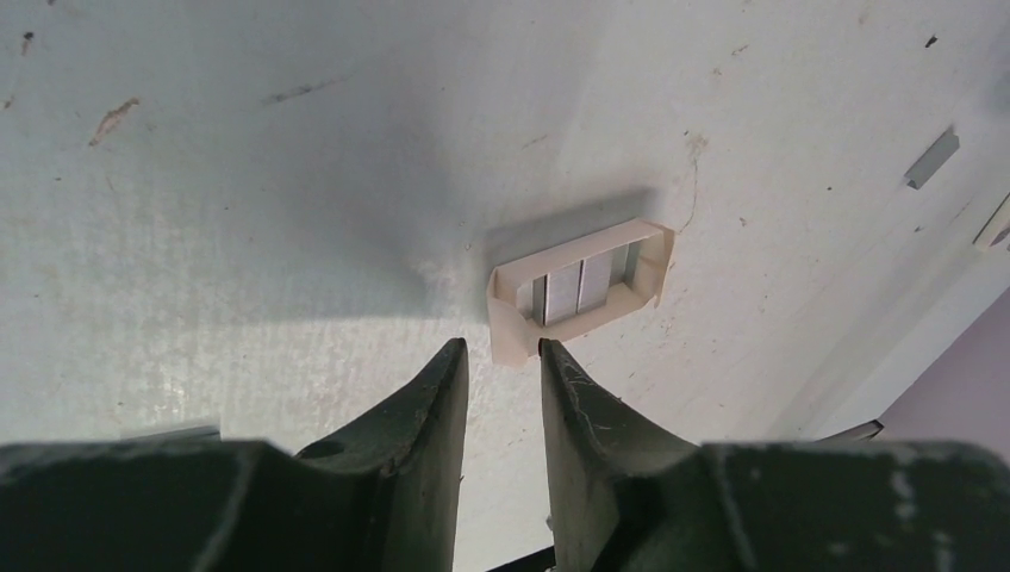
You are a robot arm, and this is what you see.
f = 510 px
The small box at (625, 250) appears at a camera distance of 0.175m.
